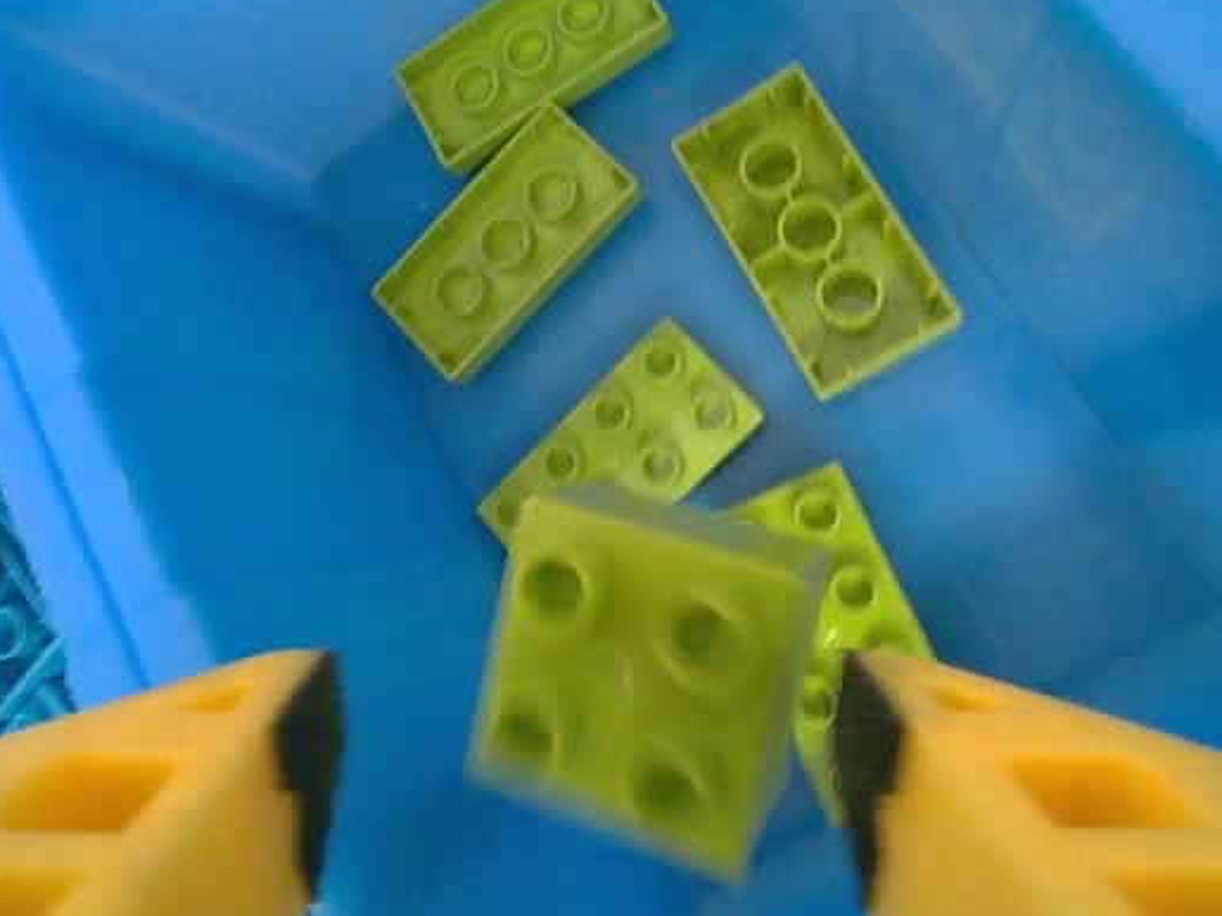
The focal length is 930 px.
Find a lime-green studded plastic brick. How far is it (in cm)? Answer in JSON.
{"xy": [843, 276], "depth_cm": 19.5}
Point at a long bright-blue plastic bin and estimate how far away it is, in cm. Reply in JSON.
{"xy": [145, 22], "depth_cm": 18.1}
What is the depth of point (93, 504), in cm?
12.8
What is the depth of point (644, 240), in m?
0.224
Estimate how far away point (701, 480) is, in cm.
20.7
